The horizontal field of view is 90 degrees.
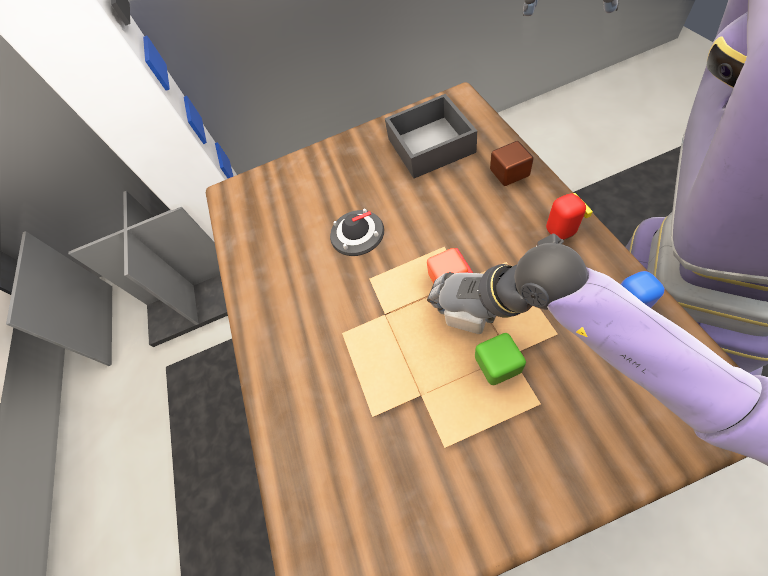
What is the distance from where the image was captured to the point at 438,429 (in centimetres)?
54.9

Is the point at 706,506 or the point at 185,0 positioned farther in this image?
the point at 185,0

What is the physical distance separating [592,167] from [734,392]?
1721 mm

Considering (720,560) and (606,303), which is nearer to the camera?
(606,303)

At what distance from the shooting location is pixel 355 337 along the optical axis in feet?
2.11

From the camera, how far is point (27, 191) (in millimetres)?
1514

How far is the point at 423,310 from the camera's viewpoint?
0.65 m

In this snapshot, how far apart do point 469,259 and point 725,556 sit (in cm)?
115.9

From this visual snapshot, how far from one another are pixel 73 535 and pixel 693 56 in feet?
11.56

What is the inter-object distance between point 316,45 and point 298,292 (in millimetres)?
1221

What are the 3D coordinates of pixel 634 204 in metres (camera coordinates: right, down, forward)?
(1.065, -0.355, 1.628)

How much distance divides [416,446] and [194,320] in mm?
1413

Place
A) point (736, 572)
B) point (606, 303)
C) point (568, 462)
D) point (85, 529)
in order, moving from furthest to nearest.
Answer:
point (85, 529) > point (736, 572) > point (568, 462) > point (606, 303)

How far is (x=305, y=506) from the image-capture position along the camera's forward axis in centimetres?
53.5

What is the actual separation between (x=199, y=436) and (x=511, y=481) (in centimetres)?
131.6

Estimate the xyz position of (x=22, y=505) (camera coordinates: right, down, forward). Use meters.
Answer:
(-1.257, 0.756, 1.331)

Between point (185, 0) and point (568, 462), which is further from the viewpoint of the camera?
point (185, 0)

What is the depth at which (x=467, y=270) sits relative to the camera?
2.028ft

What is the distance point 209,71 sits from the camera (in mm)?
1417

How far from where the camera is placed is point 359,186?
825 millimetres

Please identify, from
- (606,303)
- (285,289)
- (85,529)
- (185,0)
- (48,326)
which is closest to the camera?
(606,303)

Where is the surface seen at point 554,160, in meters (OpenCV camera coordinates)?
(0.819, -0.612, 1.839)

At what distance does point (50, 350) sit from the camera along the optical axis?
5.577 feet
